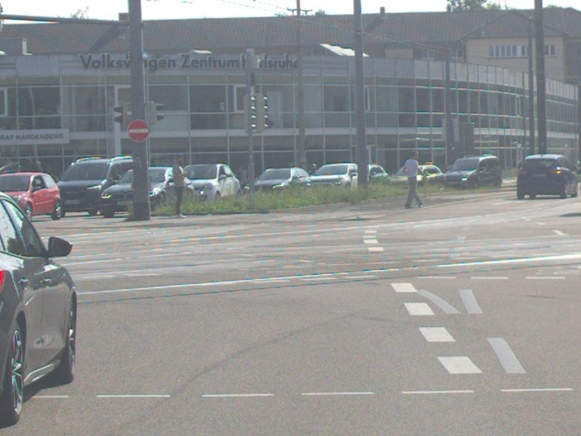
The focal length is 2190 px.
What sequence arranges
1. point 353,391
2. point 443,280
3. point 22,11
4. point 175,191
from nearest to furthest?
point 353,391 < point 443,280 < point 22,11 < point 175,191

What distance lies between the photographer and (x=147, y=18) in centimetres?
5934

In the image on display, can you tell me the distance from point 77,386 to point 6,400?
290 centimetres

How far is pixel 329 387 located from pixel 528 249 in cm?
1919

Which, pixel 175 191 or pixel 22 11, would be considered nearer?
pixel 22 11

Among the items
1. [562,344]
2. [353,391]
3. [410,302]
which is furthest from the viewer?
[410,302]

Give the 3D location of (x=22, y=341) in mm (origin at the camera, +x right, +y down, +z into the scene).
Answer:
(-1563, 713, 12766)

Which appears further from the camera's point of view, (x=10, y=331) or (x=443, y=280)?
(x=443, y=280)

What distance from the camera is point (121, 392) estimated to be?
15.3 m

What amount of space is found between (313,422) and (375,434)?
0.69 m

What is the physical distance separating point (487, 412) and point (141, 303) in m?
10.3

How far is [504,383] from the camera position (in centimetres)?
1607

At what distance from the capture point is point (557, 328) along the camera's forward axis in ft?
67.8

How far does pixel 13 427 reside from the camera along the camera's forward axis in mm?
12576

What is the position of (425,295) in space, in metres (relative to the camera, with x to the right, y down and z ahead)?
(1.52, 0.87, 24.72)

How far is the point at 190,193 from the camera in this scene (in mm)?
63932

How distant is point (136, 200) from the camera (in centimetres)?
6525

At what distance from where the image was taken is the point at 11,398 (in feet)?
40.3

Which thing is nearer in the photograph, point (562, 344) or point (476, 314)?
point (562, 344)

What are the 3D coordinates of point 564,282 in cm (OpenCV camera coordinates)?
(333, 78, 2666)

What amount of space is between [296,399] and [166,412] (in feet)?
4.19

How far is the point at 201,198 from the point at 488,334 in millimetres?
44742

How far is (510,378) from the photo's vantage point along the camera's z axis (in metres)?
16.4
